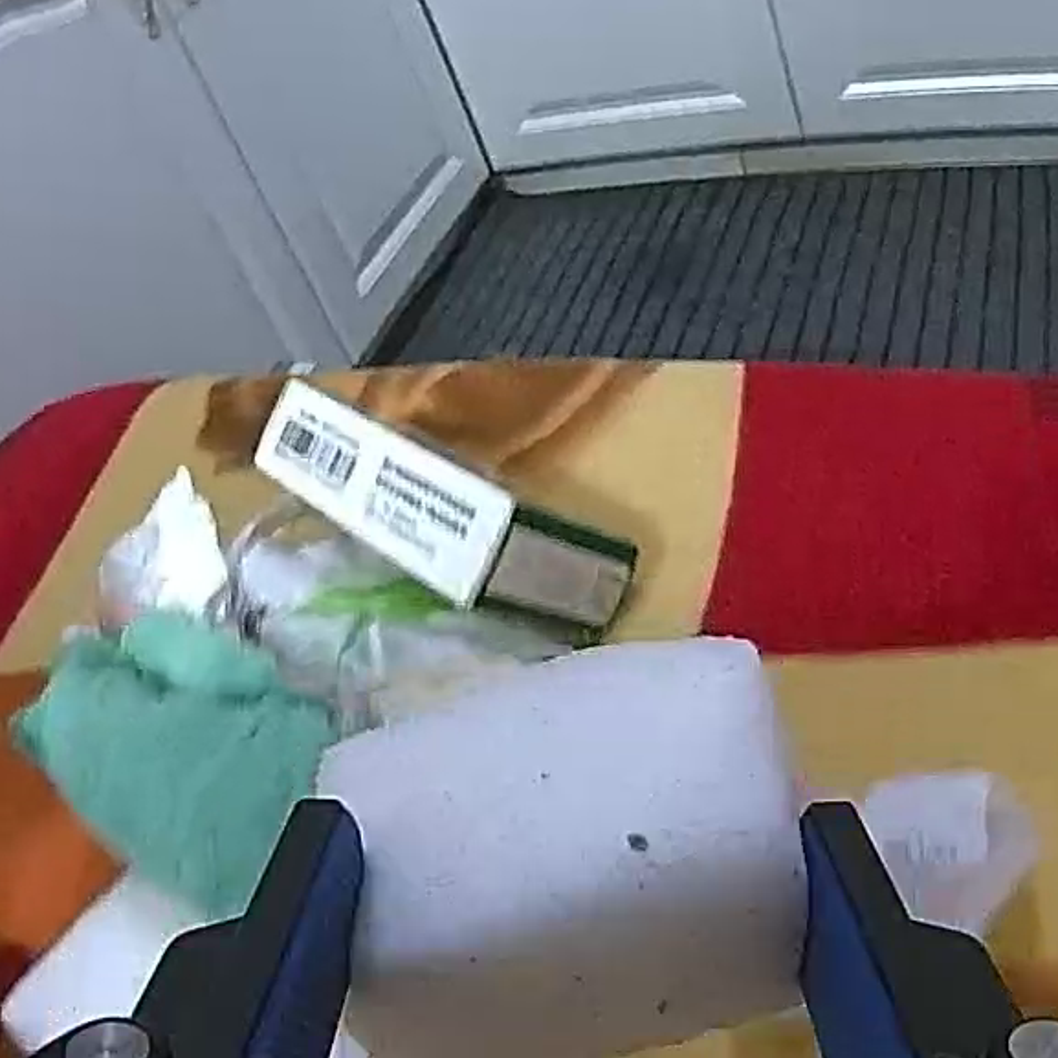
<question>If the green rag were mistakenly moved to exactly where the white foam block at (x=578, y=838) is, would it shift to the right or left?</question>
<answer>right</answer>
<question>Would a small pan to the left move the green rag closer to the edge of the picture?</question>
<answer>no</answer>
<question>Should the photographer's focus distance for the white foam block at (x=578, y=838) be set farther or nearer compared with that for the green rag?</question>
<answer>nearer</answer>
